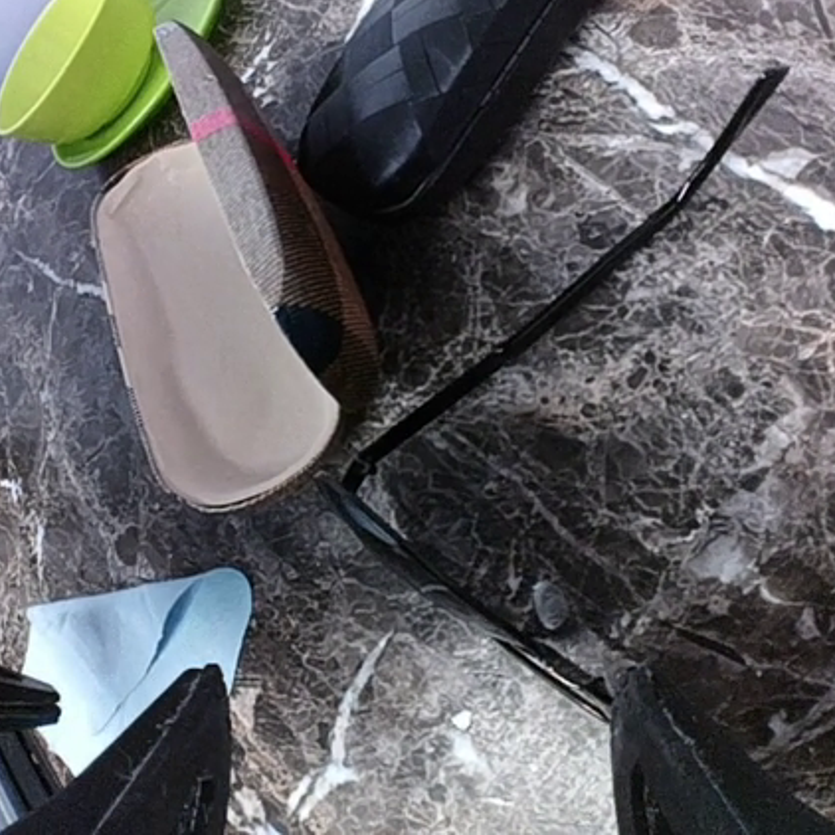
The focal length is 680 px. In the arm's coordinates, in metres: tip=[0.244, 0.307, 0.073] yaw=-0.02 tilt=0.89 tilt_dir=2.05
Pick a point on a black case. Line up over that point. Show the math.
Black case: at (458, 42)
Spot straight below the gripper: (565, 654)
Offset right in the image ~ -0.004 m
Offset up in the image ~ 0.150 m
Image right, in the arm's axes = (cos(yaw), sin(yaw)) = (cos(-0.02), sin(-0.02)) = (1.000, -0.020)
Image up, in the arm's axes = (-sin(yaw), cos(yaw)) = (0.020, 1.000)
Move = offset right * image right + offset up * image up = -0.004 * (1.000, -0.020) + 0.150 * (0.020, 1.000) = (-0.001, 0.150) m
Goal = tip + move = (0.244, 0.307) + (-0.001, 0.150) = (0.243, 0.457) m
Length of the move = sqrt((-0.001)**2 + 0.150**2) = 0.150 m
Lined up before the move (within 0.02 m)? 0.150 >= 0.02, so no
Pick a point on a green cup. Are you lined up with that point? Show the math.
Green cup: at (84, 58)
Spot straight below the gripper: (565, 654)
Offset right in the image ~ -0.193 m
Offset up in the image ~ 0.242 m
Image right, in the arm's axes = (cos(yaw), sin(yaw)) = (cos(-0.02), sin(-0.02)) = (1.000, -0.020)
Image up, in the arm's axes = (-sin(yaw), cos(yaw)) = (0.020, 1.000)
Move = offset right * image right + offset up * image up = -0.193 * (1.000, -0.020) + 0.242 * (0.020, 1.000) = (-0.188, 0.246) m
Goal = tip + move = (0.244, 0.307) + (-0.188, 0.246) = (0.056, 0.553) m
Length of the move = sqrt((-0.188)**2 + 0.246**2) = 0.310 m
Lined up (within 0.02 m)? 0.310 >= 0.02, so no
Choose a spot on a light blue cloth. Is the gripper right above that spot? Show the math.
Light blue cloth: at (113, 648)
Spot straight below the gripper: (565, 654)
Offset right in the image ~ -0.183 m
Offset up in the image ~ -0.015 m
Image right, in the arm's axes = (cos(yaw), sin(yaw)) = (cos(-0.02), sin(-0.02)) = (1.000, -0.020)
Image up, in the arm's axes = (-sin(yaw), cos(yaw)) = (0.020, 1.000)
Move = offset right * image right + offset up * image up = -0.183 * (1.000, -0.020) + (-0.015) * (0.020, 1.000) = (-0.183, -0.011) m
Goal = tip + move = (0.244, 0.307) + (-0.183, -0.011) = (0.061, 0.296) m
Length of the move = sqrt((-0.183)**2 + (-0.011)**2) = 0.183 m
Lined up (within 0.02 m)? 0.183 >= 0.02, so no
